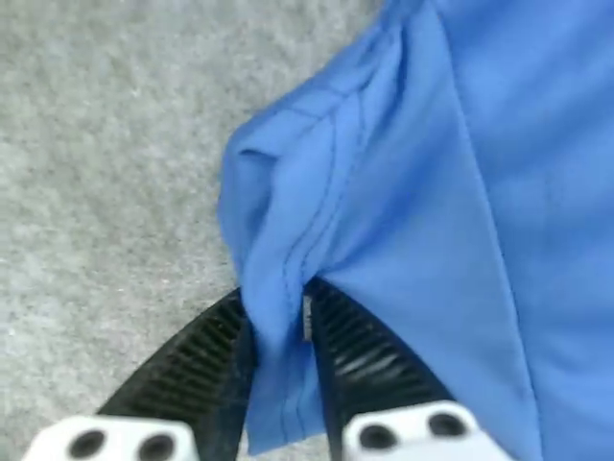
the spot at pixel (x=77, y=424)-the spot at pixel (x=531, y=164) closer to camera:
the spot at pixel (x=77, y=424)
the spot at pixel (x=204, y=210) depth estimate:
4.3 in
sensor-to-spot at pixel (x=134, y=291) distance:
4.8 in
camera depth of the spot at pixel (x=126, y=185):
4.2 in
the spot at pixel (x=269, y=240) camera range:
4.2 in
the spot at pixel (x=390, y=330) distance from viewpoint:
4.0 in
